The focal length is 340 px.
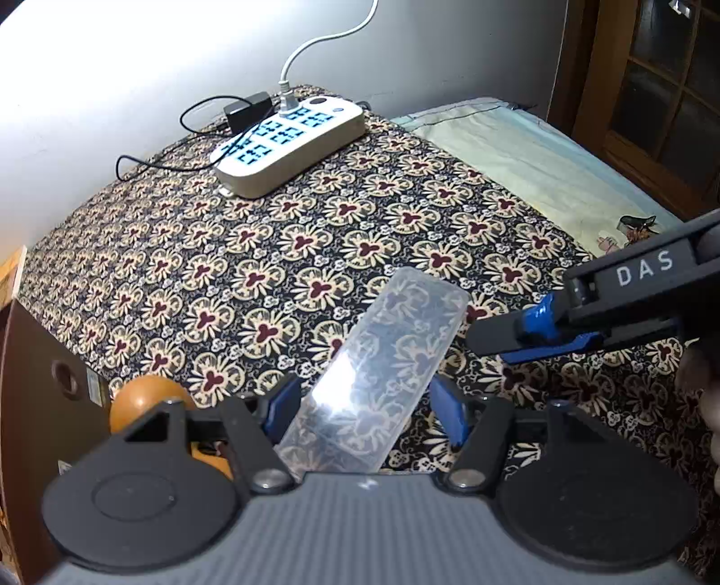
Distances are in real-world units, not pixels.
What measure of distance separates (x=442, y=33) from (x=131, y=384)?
80.2 centimetres

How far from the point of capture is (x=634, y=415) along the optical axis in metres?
0.160

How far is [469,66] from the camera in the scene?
0.661 metres

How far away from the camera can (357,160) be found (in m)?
0.325

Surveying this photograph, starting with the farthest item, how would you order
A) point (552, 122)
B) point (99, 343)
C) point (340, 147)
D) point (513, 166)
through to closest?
point (552, 122)
point (513, 166)
point (340, 147)
point (99, 343)

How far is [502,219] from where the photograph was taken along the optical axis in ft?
0.860

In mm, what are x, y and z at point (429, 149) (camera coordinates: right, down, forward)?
(62, -161, 331)

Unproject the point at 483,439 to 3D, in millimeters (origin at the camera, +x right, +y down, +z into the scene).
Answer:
(27, 34, 74)

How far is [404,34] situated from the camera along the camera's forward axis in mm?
516

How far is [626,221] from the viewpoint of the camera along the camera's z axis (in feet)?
1.362

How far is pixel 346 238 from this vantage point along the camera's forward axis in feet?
0.855

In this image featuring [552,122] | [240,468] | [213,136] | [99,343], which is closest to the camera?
[240,468]

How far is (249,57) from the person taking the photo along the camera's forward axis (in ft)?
1.311

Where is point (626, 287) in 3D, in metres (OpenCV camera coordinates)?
(0.079, -0.004, 0.082)

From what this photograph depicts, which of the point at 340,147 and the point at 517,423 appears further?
the point at 340,147

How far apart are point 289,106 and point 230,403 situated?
1.153 ft

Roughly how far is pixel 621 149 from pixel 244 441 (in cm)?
143.3

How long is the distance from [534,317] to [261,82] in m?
0.541

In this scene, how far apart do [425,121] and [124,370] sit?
2.121ft

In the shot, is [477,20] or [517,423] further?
[477,20]

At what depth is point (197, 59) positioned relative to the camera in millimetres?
353

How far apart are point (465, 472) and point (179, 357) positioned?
0.707 feet

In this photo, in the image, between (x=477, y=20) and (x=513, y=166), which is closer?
(x=513, y=166)
